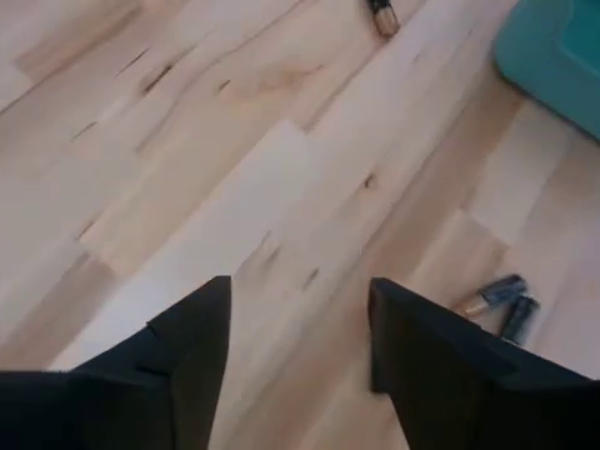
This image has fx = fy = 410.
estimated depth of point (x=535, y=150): 32.1 centimetres
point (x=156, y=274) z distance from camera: 22.8 centimetres
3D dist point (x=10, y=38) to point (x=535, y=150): 38.1 centimetres
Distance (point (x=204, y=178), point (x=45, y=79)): 12.2 centimetres
